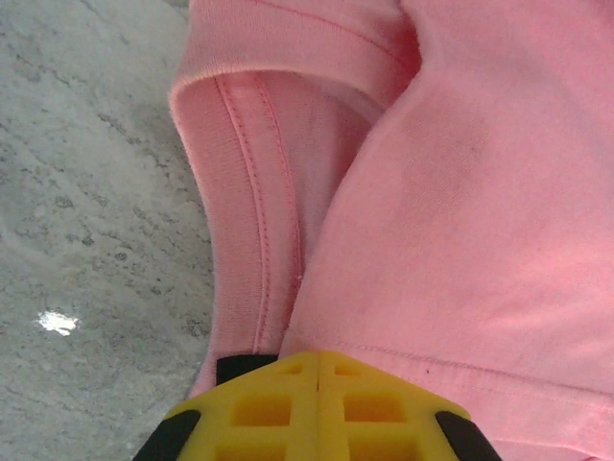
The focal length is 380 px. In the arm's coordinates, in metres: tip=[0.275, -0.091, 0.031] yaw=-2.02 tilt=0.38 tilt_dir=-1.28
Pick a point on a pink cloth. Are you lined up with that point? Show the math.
Pink cloth: pixel (404, 162)
Where the gripper would land: (307, 354)
Offset right in the image ≈ 0.024 m
Offset up in the image ≈ 0.051 m
Image right, in the arm's axes = (cos(yaw), sin(yaw)) = (cos(-2.02), sin(-2.02)) = (-0.434, -0.901)
Image up, in the arm's axes = (-sin(yaw), cos(yaw)) = (0.901, -0.434)
Move = offset right × image right + offset up × image up = 0.024 × (-0.434, -0.901) + 0.051 × (0.901, -0.434) = (0.036, -0.044) m
Goal = tip + move = (0.275, -0.091) + (0.036, -0.044) = (0.311, -0.135) m
Distance to move = √(0.036² + (-0.044)²) = 0.057 m
Lined up (within 0.02 m)? 0.057 ≥ 0.02, so no
